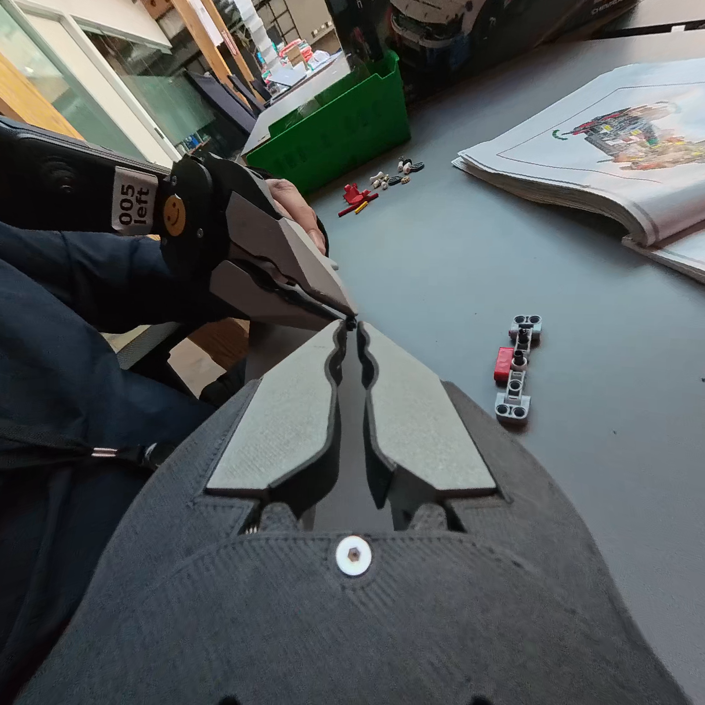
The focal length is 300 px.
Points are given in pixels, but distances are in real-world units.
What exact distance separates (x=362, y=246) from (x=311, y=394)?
29.7cm

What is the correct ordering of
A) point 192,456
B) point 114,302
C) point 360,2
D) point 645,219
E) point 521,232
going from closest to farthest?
1. point 192,456
2. point 645,219
3. point 521,232
4. point 114,302
5. point 360,2

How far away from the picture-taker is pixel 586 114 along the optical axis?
30.4cm

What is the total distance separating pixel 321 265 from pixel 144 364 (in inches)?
18.35

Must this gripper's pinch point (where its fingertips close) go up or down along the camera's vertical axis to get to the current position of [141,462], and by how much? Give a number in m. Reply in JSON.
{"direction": "down", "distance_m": 0.109}

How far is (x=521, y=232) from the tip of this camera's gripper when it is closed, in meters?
0.192

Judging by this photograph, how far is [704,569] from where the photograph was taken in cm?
10.3

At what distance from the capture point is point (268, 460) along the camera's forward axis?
0.070m

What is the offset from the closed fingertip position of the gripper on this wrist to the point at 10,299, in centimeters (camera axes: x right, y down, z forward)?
(-28.6, -3.1, 9.5)

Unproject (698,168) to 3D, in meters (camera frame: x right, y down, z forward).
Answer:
(0.215, -0.114, 0.184)

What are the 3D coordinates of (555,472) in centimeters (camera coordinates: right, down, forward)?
(9.5, 5.6, 13.9)

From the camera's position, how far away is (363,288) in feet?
0.982

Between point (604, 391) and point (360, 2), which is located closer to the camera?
point (604, 391)

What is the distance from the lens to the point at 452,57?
0.551m

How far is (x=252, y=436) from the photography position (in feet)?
0.249

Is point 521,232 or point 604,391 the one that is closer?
point 604,391

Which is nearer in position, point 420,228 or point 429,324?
point 429,324

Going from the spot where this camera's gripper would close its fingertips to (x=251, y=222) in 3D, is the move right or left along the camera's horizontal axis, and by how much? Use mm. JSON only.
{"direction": "left", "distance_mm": 56}

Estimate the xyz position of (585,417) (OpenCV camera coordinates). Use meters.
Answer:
(0.116, 0.032, 0.147)

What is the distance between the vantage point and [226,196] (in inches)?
6.85

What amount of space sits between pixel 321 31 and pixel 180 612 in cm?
726.4

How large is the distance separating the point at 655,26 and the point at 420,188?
1.144ft

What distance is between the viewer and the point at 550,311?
0.191 m

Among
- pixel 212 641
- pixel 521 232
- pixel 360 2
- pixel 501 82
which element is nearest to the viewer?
pixel 212 641

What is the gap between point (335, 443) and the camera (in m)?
0.076

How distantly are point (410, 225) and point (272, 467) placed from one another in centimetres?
32.9

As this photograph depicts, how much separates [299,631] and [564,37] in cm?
78.8
